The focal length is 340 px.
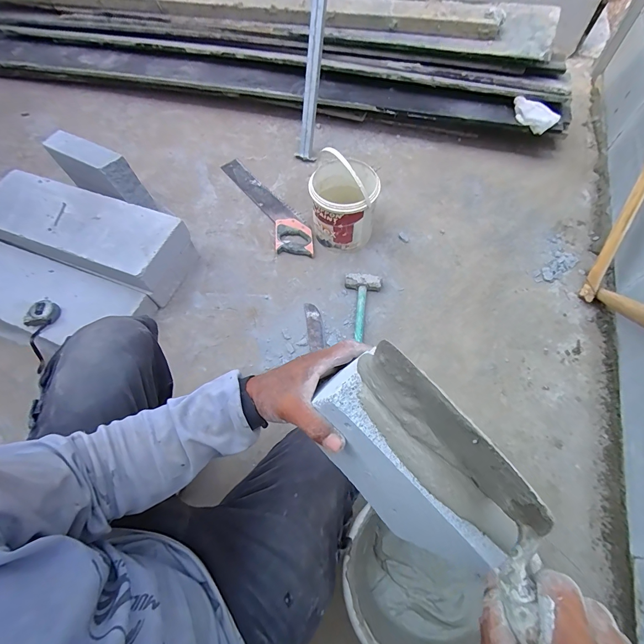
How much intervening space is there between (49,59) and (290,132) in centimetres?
142.8

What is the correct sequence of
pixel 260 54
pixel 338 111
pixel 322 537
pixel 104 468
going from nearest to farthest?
1. pixel 104 468
2. pixel 322 537
3. pixel 338 111
4. pixel 260 54

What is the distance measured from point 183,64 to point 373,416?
68.82 inches

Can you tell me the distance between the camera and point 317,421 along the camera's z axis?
30.5cm

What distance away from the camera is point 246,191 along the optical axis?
1151 mm

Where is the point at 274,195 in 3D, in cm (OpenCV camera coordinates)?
(-16.0, -42.4, 113.3)

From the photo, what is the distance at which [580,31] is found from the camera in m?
1.40

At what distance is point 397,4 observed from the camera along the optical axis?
114.4cm

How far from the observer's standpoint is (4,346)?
96.4 cm

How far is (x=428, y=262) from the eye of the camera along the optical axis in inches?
39.65

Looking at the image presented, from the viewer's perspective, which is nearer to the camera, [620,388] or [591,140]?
[620,388]

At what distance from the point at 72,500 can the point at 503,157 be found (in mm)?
1442

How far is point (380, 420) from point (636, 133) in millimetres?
1370

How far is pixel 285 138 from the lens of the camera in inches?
51.46

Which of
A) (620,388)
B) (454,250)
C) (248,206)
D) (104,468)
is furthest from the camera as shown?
(248,206)

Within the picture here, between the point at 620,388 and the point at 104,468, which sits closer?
the point at 104,468

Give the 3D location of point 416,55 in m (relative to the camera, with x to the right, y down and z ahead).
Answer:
(0.322, -0.906, 1.153)

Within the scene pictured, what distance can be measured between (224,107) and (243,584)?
1558 millimetres

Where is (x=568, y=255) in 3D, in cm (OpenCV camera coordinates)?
(72.0, -19.5, 99.2)

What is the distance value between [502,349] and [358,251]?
47.8 centimetres

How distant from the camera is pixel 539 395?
2.665 feet

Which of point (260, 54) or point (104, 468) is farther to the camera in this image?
point (260, 54)

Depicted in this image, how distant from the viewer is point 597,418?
78.4cm
